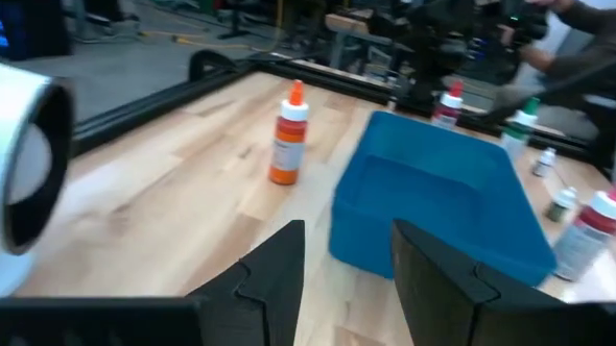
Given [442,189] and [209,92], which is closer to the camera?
[442,189]

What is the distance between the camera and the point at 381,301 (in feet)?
0.927

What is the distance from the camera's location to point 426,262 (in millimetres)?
75

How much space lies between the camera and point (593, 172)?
625 millimetres

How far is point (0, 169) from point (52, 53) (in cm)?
379.9

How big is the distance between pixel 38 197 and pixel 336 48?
202.9 centimetres

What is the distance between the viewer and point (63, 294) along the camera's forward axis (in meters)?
0.241

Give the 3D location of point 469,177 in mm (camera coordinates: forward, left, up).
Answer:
(476, -231, -7)

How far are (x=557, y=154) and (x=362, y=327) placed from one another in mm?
641

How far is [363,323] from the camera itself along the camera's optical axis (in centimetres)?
26.1

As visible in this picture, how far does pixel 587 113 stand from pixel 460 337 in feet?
2.624

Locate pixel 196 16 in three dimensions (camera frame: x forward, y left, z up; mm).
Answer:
(5407, 1756, 2484)

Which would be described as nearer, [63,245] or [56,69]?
[63,245]

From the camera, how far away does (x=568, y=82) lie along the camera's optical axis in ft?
1.981

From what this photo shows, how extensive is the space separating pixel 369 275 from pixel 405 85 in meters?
0.533

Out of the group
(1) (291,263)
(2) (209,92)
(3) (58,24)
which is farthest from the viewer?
(3) (58,24)

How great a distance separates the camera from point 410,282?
85mm

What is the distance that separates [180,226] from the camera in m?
0.317

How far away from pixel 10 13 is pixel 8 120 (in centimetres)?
355.5

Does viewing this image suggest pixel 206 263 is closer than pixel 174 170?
Yes

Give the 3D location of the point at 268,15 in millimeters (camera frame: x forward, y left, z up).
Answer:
(5234, 600, 2432)

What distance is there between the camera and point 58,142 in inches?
9.48

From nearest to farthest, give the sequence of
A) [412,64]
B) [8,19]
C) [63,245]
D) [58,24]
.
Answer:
[63,245], [412,64], [8,19], [58,24]
